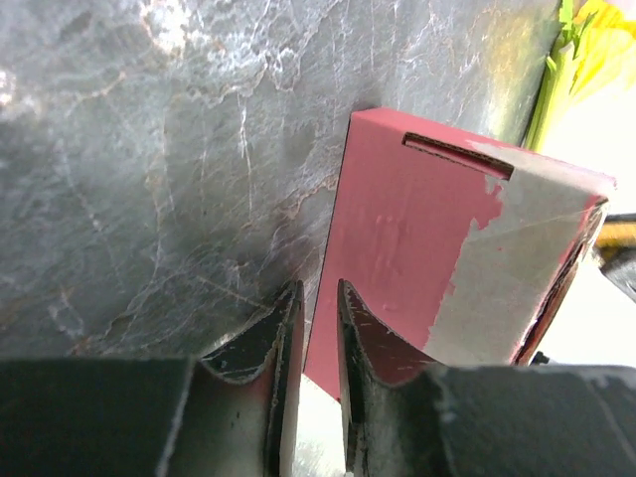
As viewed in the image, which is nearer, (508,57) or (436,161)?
(436,161)

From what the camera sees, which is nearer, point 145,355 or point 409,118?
point 145,355

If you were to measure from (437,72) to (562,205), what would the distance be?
11.3cm

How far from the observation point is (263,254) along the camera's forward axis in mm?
124

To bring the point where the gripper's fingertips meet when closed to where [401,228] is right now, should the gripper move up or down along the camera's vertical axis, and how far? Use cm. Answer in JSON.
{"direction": "up", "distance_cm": 2.3}

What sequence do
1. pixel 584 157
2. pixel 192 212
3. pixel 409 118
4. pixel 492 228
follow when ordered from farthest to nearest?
pixel 584 157 > pixel 409 118 > pixel 492 228 > pixel 192 212

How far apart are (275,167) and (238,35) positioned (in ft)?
0.122

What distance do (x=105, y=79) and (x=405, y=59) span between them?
121 mm

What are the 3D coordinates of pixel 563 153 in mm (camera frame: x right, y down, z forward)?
(379, -136, 611)

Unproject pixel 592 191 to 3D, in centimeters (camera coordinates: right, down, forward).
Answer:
(6.7, -1.2, 9.6)

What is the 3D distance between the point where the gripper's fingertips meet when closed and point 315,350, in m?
0.041

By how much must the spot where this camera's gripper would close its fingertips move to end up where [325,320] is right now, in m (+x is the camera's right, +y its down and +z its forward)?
(0.003, 0.016, 0.020)

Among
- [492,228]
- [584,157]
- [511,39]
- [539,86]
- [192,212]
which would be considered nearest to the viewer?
[192,212]

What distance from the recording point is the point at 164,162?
8.0 cm

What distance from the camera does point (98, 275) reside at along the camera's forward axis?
0.078m

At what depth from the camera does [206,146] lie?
0.288 ft

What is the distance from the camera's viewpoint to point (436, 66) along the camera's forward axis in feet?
0.598

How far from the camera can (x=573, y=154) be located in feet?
2.152

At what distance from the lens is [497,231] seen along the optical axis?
0.366 ft

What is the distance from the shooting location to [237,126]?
0.093 meters

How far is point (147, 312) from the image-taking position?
9.3 centimetres

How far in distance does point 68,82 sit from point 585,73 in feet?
2.030

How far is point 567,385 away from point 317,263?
129 millimetres

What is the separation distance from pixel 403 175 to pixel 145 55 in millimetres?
83

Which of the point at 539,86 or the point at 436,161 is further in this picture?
the point at 539,86

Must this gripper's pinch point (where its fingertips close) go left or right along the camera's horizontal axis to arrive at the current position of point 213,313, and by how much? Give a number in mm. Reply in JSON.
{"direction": "left", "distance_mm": 30}

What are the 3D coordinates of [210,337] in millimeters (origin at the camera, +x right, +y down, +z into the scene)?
(-35, 30, 118)
